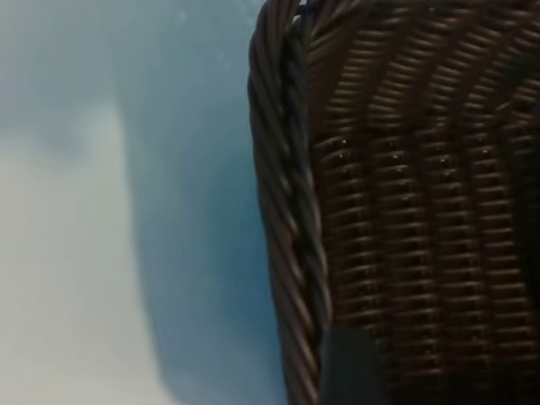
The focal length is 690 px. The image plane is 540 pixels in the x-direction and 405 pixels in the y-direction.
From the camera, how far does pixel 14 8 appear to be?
28.8 centimetres

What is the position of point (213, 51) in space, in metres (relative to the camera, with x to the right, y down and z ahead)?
(-0.026, -0.069, 0.313)

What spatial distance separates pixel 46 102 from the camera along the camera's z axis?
28.8 cm

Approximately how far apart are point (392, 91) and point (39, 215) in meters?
0.157

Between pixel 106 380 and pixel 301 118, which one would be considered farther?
pixel 106 380

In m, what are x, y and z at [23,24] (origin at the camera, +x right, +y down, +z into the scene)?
(-0.106, -0.076, 0.289)

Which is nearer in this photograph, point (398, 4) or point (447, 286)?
point (398, 4)

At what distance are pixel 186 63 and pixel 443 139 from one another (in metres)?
0.123

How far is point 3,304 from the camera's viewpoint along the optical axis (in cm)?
27.6

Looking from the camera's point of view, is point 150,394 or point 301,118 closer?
point 301,118

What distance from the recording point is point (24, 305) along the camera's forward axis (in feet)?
0.913

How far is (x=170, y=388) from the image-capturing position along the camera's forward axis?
0.961ft

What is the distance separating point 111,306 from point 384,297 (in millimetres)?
117

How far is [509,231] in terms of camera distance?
32.9 cm

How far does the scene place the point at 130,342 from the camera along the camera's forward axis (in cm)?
29.0

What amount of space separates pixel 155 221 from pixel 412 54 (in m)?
0.127

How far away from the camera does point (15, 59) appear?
28.6 cm

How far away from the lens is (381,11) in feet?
0.779

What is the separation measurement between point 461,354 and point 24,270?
0.191 metres

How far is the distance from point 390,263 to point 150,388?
11.6 centimetres

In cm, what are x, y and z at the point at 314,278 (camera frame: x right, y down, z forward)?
(1.3, 2.3, 21.2)
